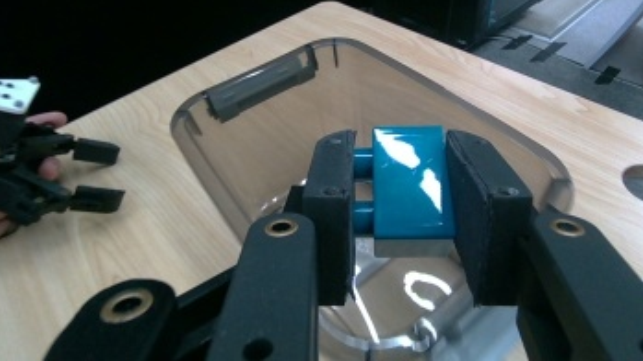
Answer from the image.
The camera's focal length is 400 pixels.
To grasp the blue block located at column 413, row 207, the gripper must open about 17mm.
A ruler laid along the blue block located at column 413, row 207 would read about 33mm.
